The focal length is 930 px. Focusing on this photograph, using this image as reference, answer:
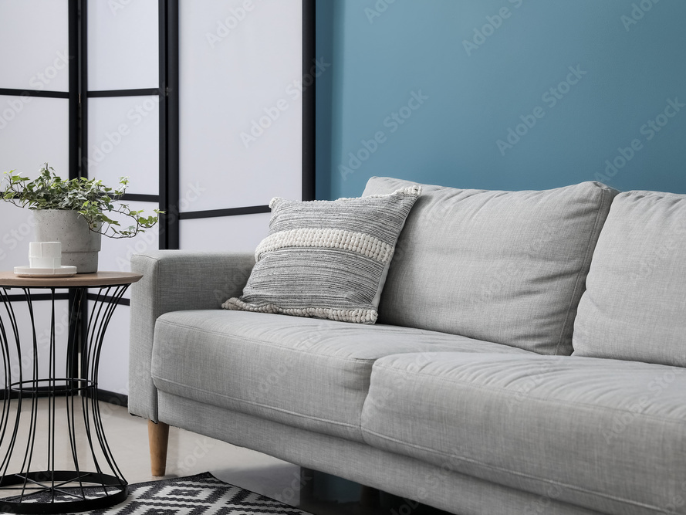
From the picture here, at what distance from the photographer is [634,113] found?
8.68 ft

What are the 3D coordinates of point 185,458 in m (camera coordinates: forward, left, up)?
(3.06, 0.52, -0.66)

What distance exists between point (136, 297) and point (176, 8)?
143 centimetres

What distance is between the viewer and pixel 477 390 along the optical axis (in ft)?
6.03

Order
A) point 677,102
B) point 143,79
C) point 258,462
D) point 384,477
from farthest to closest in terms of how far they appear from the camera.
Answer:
1. point 143,79
2. point 258,462
3. point 677,102
4. point 384,477

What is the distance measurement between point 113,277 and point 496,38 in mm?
1459

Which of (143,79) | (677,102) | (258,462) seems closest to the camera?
(677,102)

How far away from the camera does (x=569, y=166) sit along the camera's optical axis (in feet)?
9.26

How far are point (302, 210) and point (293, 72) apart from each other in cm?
96

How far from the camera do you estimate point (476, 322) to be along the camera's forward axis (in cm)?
250

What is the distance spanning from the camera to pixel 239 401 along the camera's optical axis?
2.43 m

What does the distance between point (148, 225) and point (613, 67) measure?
1.44 metres

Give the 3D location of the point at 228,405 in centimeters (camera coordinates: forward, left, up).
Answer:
(248, 31, -40)

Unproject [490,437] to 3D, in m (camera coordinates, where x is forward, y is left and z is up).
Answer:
(1.80, -0.28, -0.35)

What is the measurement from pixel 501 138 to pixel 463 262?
23.8 inches

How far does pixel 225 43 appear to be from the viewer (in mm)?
3697

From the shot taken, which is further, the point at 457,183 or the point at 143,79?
the point at 143,79

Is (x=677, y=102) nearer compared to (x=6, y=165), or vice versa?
(x=677, y=102)

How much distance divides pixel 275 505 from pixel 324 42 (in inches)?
76.2

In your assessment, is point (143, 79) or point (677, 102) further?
point (143, 79)

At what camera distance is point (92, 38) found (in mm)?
4090

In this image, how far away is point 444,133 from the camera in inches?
126

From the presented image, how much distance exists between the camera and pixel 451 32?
125 inches
